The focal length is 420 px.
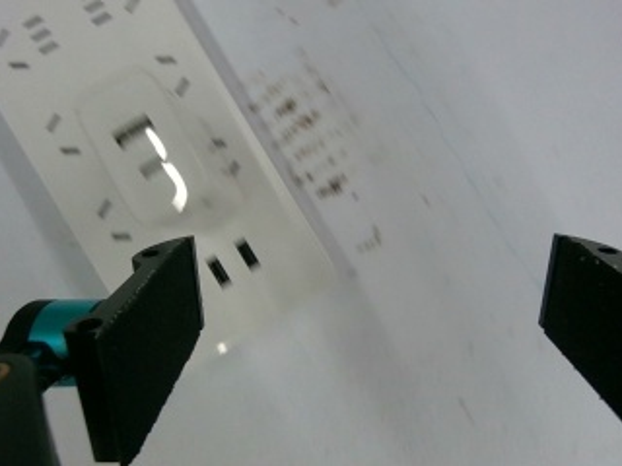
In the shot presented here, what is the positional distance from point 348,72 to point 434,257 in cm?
10.2

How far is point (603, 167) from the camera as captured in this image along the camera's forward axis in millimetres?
213

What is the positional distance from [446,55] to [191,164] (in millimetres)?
139

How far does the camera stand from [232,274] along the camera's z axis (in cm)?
17.8

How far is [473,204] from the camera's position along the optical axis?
211 millimetres

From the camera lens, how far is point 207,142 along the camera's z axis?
18.0 centimetres

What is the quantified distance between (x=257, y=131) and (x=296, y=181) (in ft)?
0.103

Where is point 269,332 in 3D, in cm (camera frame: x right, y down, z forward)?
(-2.0, 4.9, 20.6)

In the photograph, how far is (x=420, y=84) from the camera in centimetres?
21.3

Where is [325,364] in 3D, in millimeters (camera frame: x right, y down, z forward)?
(7, 64, 206)

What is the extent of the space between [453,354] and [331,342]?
0.061 m

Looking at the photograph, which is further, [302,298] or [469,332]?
[469,332]

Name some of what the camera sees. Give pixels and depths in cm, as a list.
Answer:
- strip [123,136]: 18.0 cm
- plug block [156,154]: 18.0 cm

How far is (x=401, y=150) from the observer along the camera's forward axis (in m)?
0.211

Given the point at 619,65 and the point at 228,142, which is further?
the point at 619,65

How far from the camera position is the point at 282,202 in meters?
0.180

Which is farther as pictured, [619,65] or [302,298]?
[619,65]

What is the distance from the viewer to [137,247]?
178 mm
